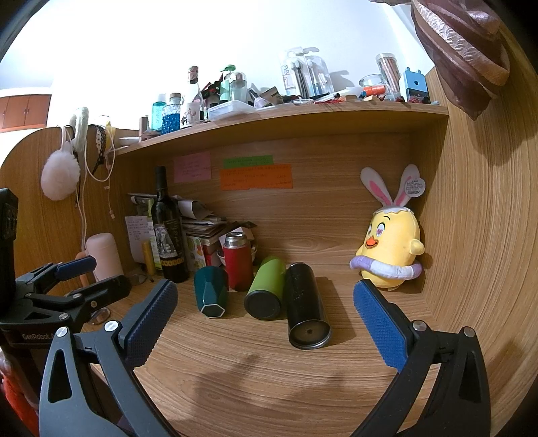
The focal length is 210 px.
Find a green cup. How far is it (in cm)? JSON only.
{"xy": [266, 290], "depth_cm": 34.0}
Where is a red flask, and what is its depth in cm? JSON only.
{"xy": [238, 264], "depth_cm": 44.2}
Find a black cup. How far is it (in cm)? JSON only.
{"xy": [304, 304], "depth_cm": 29.6}
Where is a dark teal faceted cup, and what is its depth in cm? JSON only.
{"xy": [211, 290], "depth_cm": 36.1}
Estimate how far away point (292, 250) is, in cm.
58.4
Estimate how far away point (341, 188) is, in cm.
50.2
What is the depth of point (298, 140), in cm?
50.3
